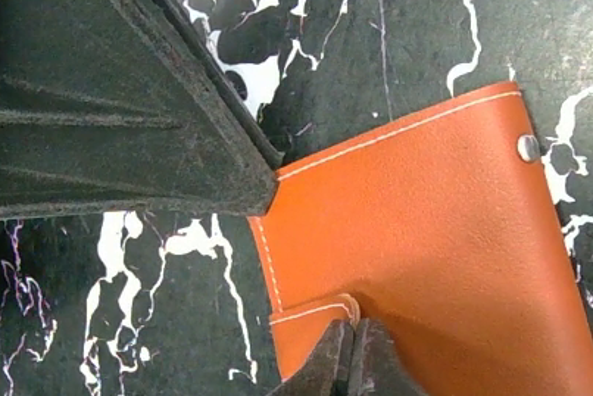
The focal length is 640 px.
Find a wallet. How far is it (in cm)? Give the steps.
Location: (411, 240)
Edges: (272, 331), (565, 249)
Span in the image = √((565 − 272)² + (331 − 249)²) = 304 px
Physical span ≈ 7.8 cm
Depth = focal length × physical span ÷ span in the image = 640 × 7.8 ÷ 304 = 16.4 cm
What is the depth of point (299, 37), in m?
0.173
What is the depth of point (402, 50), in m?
0.163
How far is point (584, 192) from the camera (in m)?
0.152
